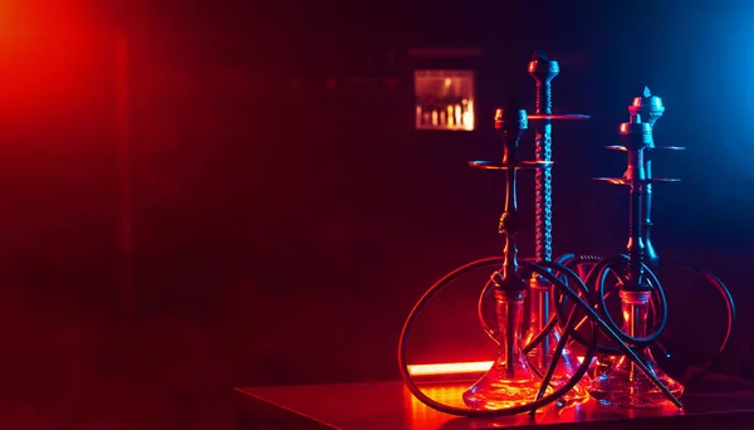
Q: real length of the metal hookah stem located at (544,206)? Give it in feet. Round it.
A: Approx. 2ft.
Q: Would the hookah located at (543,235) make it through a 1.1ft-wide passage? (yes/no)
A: Yes.
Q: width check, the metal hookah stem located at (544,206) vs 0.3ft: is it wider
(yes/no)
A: No.
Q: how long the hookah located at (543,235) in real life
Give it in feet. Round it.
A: Approx. 3ft.
